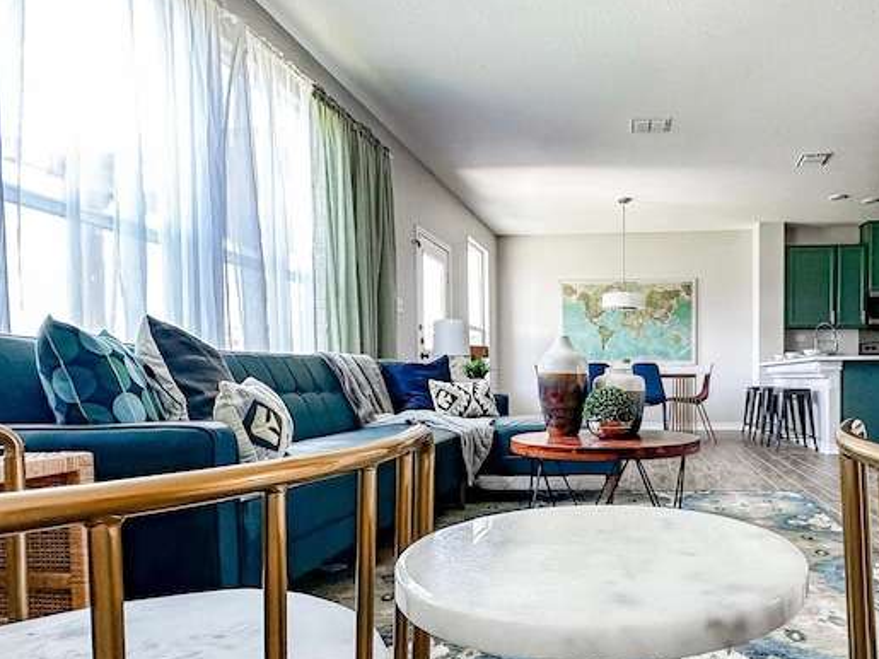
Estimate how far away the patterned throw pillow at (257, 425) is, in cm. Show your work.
Opposite edges: (250, 377), (250, 463)
Physical size ~ 25.7 cm
Size in the image = 463 - 377 = 86 px
Focal length ~ 640 px
Distance from the camera = focal length * physical size / size in the image = 640 * 25.7 / 86 = 191.3 cm
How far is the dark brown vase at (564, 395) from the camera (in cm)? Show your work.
Opposite edges: (561, 334), (561, 443)
Physical size ~ 41.9 cm
Size in the image = 443 - 334 = 109 px
Distance from the camera = focal length * physical size / size in the image = 640 * 41.9 / 109 = 246.0 cm
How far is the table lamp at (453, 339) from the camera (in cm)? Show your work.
Opposite edges: (450, 318), (450, 356)
Physical size ~ 30.5 cm
Size in the image = 356 - 318 = 38 px
Distance from the camera = focal length * physical size / size in the image = 640 * 30.5 / 38 = 513.7 cm
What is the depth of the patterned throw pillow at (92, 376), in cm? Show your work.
Opposite edges: (45, 318), (162, 418)
Physical size ~ 38.6 cm
Size in the image = sqrt((162 - 45)**2 + (418 - 318)**2) = 154 px
Distance from the camera = focal length * physical size / size in the image = 640 * 38.6 / 154 = 160.4 cm
